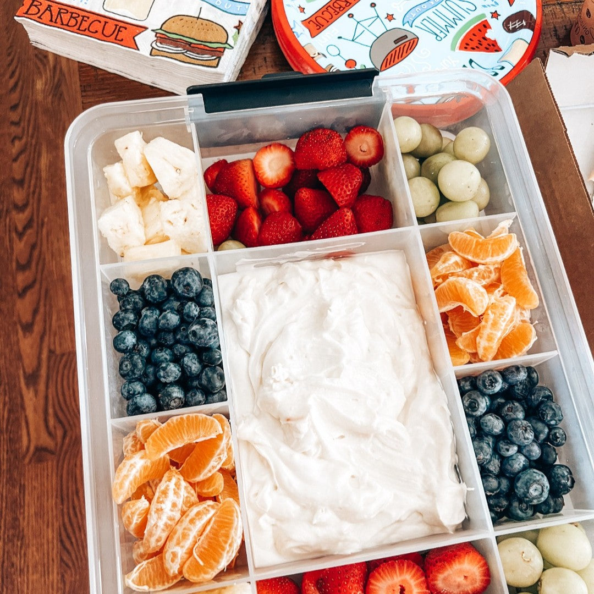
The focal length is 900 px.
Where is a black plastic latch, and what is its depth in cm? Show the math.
Pixel: (285, 89)
Opposite edges: (188, 93), (372, 81)
Size in pixels = √((372 - 188)² + (93 - 81)²) = 184 px
Real size ≈ 10.8 cm
Distance from the camera = focal length · real size / size in pixels = 900 · 10.8 / 184 = 52.8 cm
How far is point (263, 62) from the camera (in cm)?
61.5
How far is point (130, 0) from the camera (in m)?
0.58
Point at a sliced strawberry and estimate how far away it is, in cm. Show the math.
Pixel: (319, 149)
Opposite edges: (295, 155), (344, 144)
Size in pixels = √((344 - 295)² + (155 - 144)²) = 50 px
Real size ≈ 3.0 cm
Distance from the camera = focal length · real size / size in pixels = 900 · 3.0 / 50 = 54.0 cm
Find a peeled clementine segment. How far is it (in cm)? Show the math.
Pixel: (215, 544)
Opposite edges: (194, 581), (237, 504)
Size in pixels = √((237 - 194)² + (581 - 504)²) = 88 px
Real size ≈ 4.3 cm
Distance from the camera = focal length · real size / size in pixels = 900 · 4.3 / 88 = 44.0 cm
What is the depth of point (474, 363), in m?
0.50
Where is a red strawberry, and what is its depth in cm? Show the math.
Pixel: (398, 557)
Opposite edges: (367, 564), (422, 557)
Size in pixels = √((422 - 367)² + (564 - 557)²) = 55 px
Real size ≈ 3.0 cm
Distance from the camera = focal length · real size / size in pixels = 900 · 3.0 / 55 = 49.1 cm
